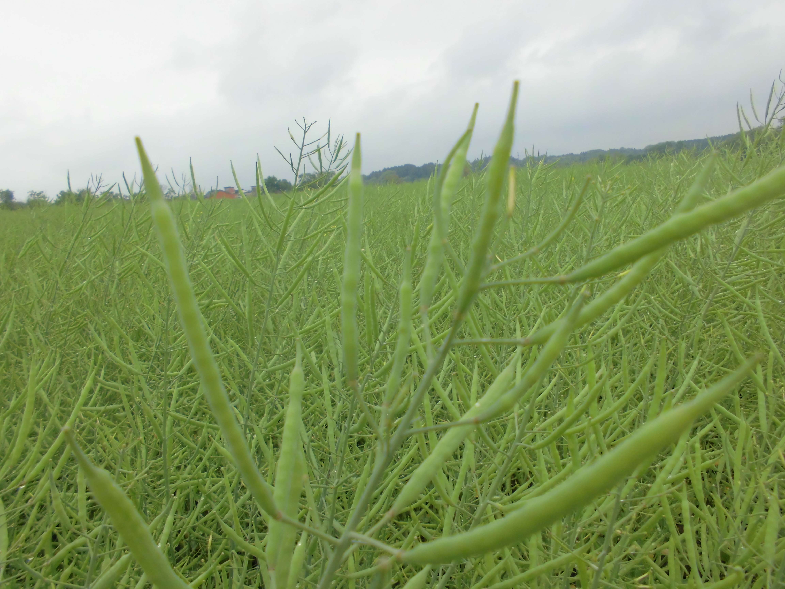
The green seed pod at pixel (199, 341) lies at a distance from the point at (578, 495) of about 6.6 centimeters.
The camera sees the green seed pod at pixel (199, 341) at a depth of 9.3 centimeters.
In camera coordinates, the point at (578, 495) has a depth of 8.2 centimeters.
